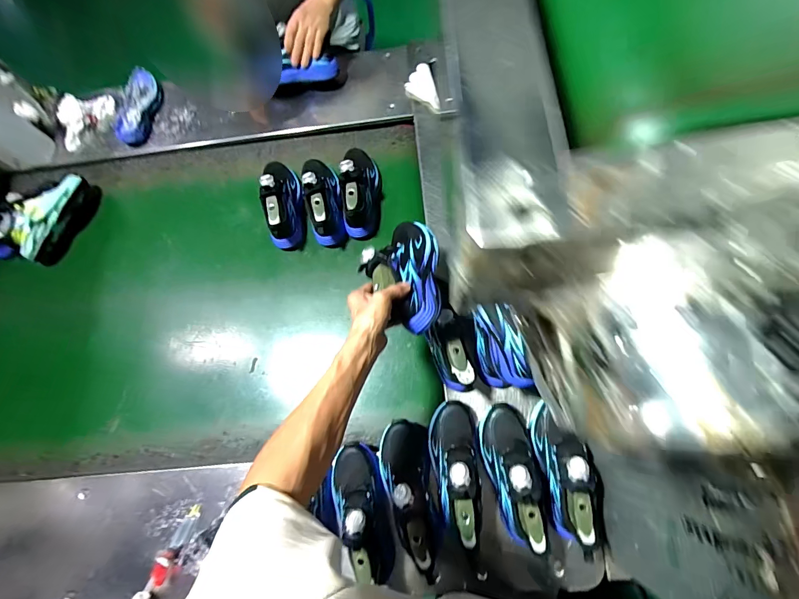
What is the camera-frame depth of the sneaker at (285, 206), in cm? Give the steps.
Opposite edges: (275, 161), (289, 251)
Real size parallel to the image plane ≈ 21.1 cm
Apparent size = √((289 - 275)² + (251 - 161)²) = 91 px
Focal length ≈ 380 px
Distance = focal length · real size / apparent size = 380 · 21.1 / 91 = 88.1 cm
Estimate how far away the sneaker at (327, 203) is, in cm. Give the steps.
Opposite edges: (315, 159), (331, 248)
Real size parallel to the image plane ≈ 20.9 cm
Apparent size = √((331 - 315)² + (248 - 159)²) = 90 px
Distance = focal length · real size / apparent size = 380 · 20.9 / 90 = 88.2 cm
